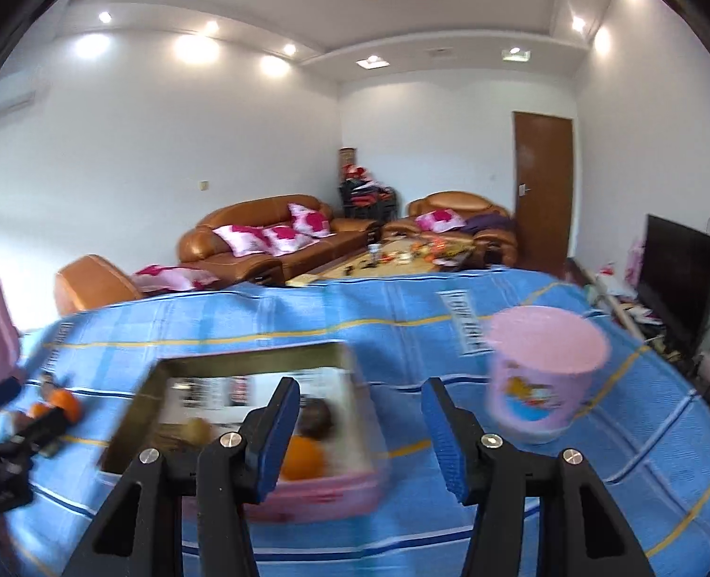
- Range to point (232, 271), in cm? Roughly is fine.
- The depth of point (232, 271) is 184 cm.
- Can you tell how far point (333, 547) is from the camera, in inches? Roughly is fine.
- The distance from the camera to point (333, 547) is 5 in.
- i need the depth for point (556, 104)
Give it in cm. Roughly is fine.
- In camera coordinates, point (556, 104) has a depth of 262 cm.
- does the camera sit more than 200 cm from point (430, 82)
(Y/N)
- Y
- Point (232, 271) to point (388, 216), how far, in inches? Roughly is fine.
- The actual distance between point (232, 271) and point (388, 216) is close to 101 in.
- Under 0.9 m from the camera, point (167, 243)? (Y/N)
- N
